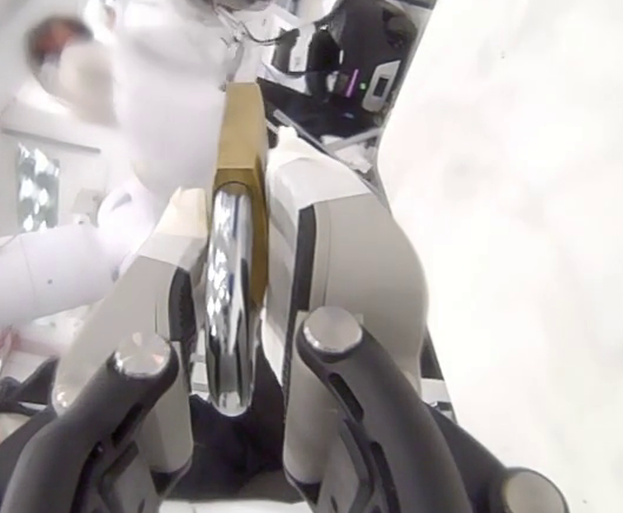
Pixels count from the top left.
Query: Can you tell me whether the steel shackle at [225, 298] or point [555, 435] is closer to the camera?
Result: steel shackle at [225, 298]
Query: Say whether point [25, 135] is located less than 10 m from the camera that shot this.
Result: yes
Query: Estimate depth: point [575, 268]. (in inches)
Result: 11.5
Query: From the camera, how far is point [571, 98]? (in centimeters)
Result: 31.2
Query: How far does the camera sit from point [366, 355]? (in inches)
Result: 3.6
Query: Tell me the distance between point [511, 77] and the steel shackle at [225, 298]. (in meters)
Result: 0.332
